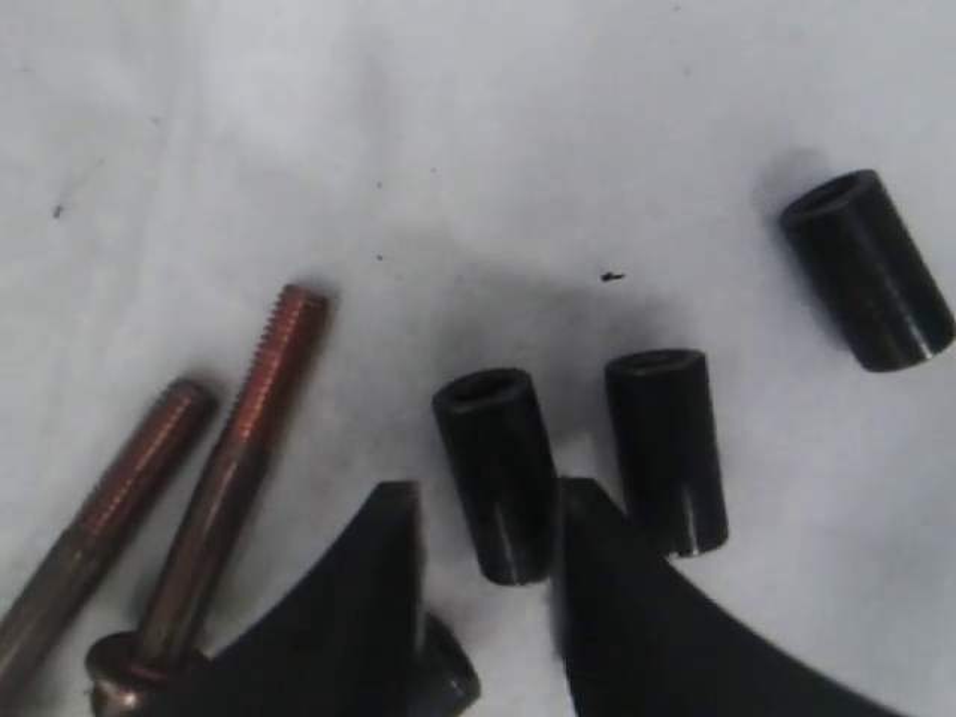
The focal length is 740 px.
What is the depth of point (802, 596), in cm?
16.0
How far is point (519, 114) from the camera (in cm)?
13.9
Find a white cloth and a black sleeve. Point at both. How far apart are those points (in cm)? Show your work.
White cloth: pixel (450, 135), depth ≈ 13.7 cm
Black sleeve: pixel (496, 450), depth ≈ 12.4 cm
Offset in the image plane ≈ 5.7 cm
Depth offset = 13.7 − 12.4 = 1.3 cm
Distance = √(offset in the image plane² + depth offset²) = √(5.7² + 1.3²) = 5.8 cm
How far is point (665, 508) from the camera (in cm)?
13.3
